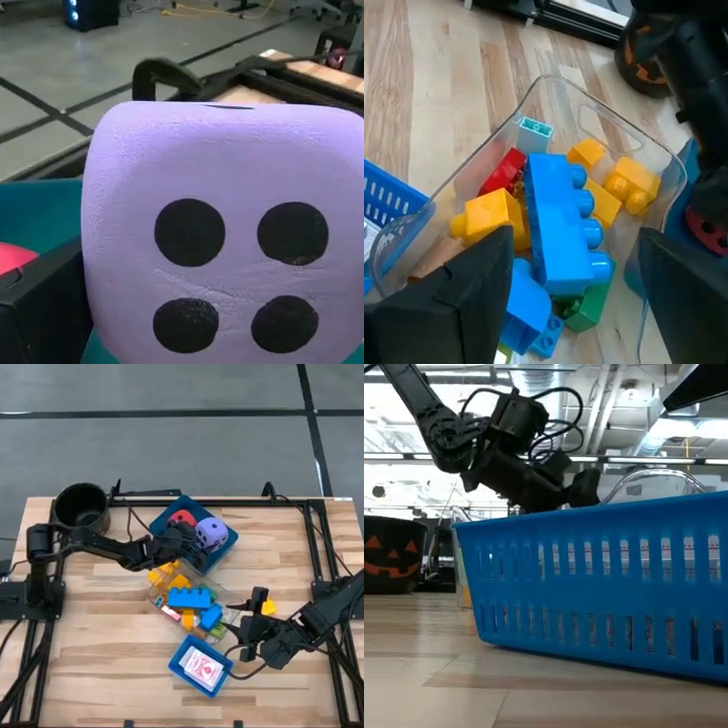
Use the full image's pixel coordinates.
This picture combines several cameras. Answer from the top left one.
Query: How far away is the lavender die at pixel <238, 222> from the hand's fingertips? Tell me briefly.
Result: Distance is 3.6 centimeters.
